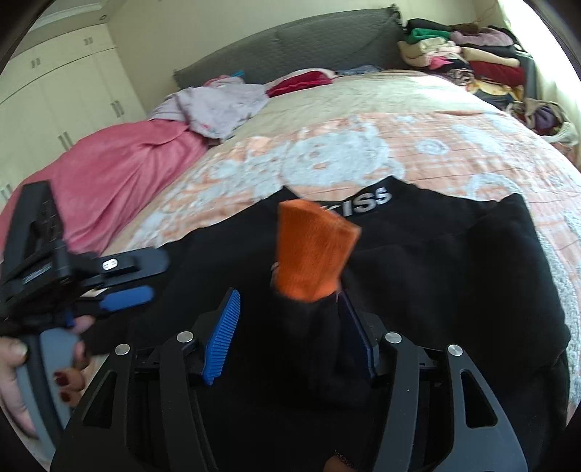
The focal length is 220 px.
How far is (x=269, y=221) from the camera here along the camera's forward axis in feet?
0.796

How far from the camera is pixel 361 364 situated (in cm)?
7.2

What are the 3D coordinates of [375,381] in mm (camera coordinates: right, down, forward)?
(29, 49, 61)

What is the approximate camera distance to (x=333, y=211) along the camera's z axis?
0.744 ft

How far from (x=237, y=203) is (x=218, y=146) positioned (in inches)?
18.88

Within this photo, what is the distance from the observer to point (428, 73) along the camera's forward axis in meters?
0.945

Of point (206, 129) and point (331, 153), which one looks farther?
point (206, 129)

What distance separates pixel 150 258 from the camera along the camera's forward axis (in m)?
0.119

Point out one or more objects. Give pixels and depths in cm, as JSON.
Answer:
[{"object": "crumpled pink blanket", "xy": [120, 182], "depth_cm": 44.3}, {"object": "pale lilac garment", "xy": [218, 105], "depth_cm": 80.6}, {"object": "grey quilted headboard", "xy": [291, 51], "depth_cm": 135.9}, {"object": "collar", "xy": [367, 198], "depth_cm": 21.5}, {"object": "cuff", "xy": [312, 251], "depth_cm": 13.7}]

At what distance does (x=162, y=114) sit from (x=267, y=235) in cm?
76.5

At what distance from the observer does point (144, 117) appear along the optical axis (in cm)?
204.9

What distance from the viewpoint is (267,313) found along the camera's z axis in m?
0.168

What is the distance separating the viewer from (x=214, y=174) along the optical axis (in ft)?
1.468

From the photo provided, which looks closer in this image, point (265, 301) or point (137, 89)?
point (265, 301)

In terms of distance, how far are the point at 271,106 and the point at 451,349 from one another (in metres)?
1.149

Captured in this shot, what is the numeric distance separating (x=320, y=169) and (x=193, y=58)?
2355 mm

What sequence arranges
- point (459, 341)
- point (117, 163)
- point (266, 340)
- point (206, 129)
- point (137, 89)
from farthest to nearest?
point (137, 89) > point (206, 129) > point (117, 163) > point (266, 340) > point (459, 341)

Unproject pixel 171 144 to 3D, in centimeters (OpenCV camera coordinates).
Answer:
(-37.3, -29.6, 59.1)
